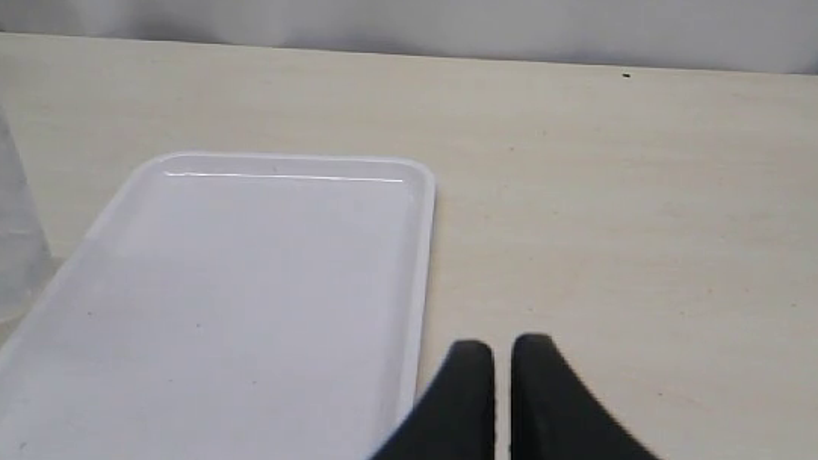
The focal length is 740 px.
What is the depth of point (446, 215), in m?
0.488
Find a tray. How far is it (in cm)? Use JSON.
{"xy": [221, 347], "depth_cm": 38.5}
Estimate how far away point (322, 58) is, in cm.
69.7
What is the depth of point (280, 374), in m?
0.372
